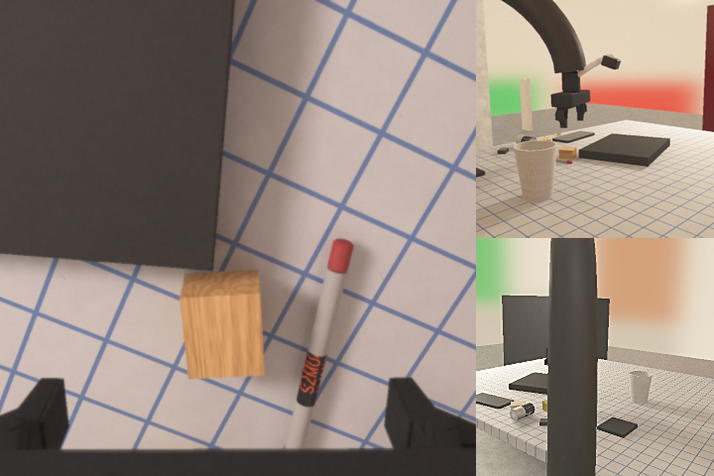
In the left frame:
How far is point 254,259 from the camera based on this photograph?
0.24 metres

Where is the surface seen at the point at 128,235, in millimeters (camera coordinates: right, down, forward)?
(-41, -1, 214)

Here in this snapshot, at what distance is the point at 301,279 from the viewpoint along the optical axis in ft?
0.80

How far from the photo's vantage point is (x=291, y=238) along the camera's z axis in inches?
9.39

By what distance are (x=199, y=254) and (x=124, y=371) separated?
0.258ft

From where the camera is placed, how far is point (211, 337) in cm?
22.8

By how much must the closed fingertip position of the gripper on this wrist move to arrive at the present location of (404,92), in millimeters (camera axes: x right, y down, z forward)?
(66, -101, 58)

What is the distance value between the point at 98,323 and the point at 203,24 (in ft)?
0.44

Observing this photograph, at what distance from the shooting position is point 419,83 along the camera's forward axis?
217 millimetres

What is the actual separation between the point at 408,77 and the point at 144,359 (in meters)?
0.16

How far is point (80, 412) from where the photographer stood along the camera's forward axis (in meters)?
0.27

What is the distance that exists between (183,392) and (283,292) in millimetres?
68

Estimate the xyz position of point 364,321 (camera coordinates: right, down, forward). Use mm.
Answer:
(55, 37, 252)

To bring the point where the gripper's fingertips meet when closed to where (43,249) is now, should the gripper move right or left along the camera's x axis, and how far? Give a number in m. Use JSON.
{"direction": "left", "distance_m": 0.071}

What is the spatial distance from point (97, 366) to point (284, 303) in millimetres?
90

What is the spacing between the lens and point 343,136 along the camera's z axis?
0.22 metres

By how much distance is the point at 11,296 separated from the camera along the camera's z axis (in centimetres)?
24.7

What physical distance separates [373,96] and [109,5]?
0.332 feet

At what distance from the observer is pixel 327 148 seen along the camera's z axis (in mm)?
226

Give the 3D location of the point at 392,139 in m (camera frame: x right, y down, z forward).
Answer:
(0.060, -0.039, 0.225)
